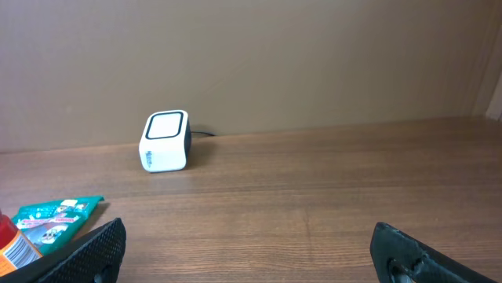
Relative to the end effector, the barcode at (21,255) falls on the left.
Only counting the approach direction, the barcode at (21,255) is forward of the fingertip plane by 7.9 cm.
